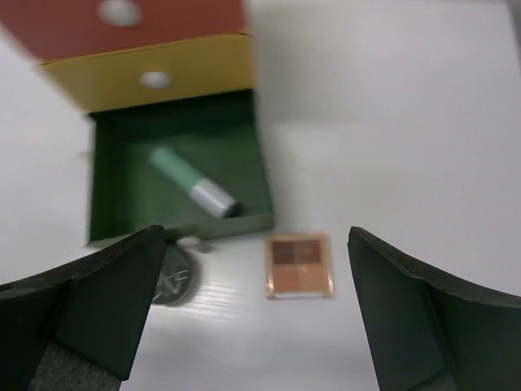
Operator: For an observer opposite the camera and looking at it, does the palette appear to the left of the white cap at (207,195)?
Robot: yes
Operator: Working leftmost-first in the camera view, which should be grasped before the other, the white cap at (207,195) or the palette?
Robot: the white cap
